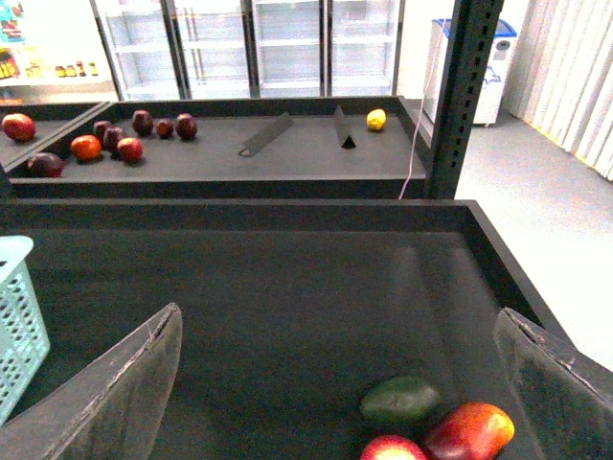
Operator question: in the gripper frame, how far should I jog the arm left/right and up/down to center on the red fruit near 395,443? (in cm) right: 8.4 cm, down: 31.8 cm
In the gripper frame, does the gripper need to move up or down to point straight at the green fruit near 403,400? down
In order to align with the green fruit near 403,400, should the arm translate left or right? right
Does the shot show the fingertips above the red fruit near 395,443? yes
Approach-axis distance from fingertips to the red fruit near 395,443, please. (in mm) approximately 158 mm
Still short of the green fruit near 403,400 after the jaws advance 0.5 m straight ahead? no
